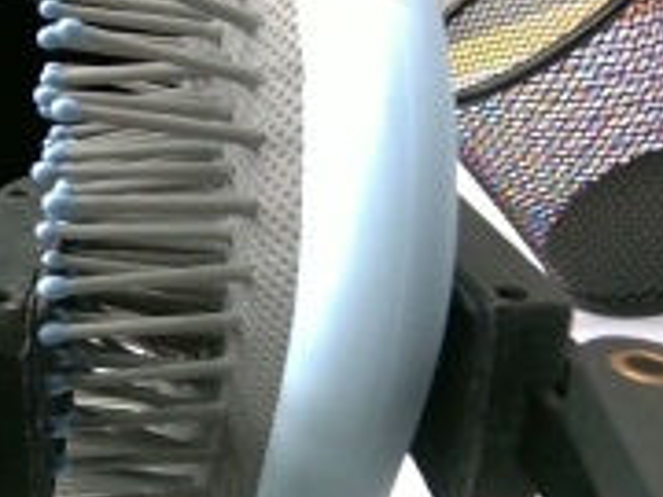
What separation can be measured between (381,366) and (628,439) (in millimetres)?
19

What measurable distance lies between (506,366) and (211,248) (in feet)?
0.100

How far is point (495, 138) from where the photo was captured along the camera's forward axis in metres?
0.255

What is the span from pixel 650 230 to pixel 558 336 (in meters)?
0.191

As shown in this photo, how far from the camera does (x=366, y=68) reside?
0.234 feet

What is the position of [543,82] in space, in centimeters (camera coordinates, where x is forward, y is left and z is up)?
(23.5, -5.6, 4.6)

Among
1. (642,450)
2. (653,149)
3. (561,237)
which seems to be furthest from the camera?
(561,237)

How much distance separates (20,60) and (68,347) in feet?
4.770

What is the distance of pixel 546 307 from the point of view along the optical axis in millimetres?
82

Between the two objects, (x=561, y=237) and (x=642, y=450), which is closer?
(x=642, y=450)

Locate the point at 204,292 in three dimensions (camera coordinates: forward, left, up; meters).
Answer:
(0.081, 0.013, -0.004)

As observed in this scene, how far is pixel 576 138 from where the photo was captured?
0.804ft

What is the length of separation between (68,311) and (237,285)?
0.017 meters

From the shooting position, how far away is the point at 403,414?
7.6 cm

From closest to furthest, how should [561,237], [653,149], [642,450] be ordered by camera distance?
[642,450]
[653,149]
[561,237]

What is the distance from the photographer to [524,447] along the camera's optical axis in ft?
0.282

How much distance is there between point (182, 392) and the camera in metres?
0.081

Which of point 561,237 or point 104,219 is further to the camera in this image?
point 561,237

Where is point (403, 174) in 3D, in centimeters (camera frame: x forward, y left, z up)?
(7.1, -0.6, 0.6)

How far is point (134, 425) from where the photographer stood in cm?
7.9

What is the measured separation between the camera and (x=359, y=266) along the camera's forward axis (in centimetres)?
7.1
